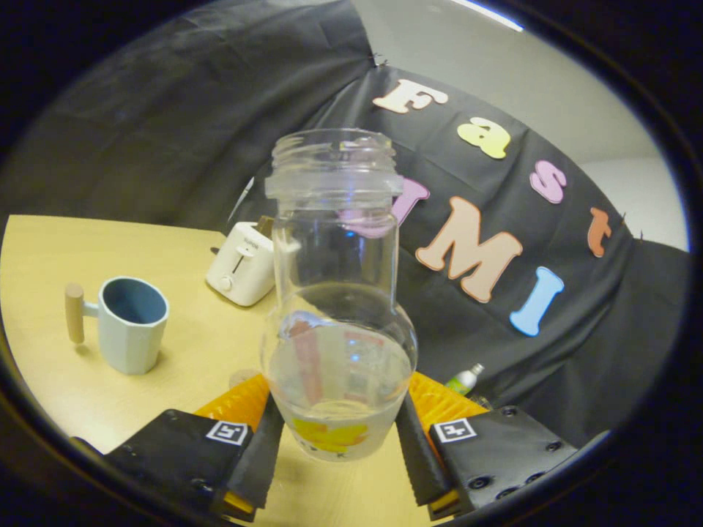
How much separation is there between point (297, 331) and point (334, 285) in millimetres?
22

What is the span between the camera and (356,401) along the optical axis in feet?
0.240

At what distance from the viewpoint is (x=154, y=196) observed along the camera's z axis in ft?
1.874

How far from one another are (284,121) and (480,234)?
3.240 feet

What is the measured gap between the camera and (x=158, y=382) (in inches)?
7.46

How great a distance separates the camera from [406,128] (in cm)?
94.5

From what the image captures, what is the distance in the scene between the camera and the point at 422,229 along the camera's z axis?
0.866 m

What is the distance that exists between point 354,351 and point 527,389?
1.022 m

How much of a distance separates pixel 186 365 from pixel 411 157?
1081mm

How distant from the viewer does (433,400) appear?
9.3 cm

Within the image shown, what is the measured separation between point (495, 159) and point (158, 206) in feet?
4.512

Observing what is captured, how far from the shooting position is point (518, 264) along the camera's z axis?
2.540 ft

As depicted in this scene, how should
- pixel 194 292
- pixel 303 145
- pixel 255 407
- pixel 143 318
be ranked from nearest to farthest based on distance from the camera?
1. pixel 303 145
2. pixel 255 407
3. pixel 143 318
4. pixel 194 292

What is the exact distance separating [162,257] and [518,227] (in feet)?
3.916

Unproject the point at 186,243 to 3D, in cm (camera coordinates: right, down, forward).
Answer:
(-49.5, -7.6, 59.9)

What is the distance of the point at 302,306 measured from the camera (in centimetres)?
7.6

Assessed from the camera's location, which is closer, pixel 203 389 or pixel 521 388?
pixel 203 389

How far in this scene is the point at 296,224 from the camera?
0.071 m

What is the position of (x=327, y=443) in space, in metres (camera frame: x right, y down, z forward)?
(-0.010, 0.096, 0.080)

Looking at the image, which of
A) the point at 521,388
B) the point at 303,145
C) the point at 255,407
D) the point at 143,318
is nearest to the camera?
the point at 303,145

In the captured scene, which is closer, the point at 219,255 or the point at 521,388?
the point at 219,255

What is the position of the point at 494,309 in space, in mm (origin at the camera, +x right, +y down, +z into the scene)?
(540, 191, 774)
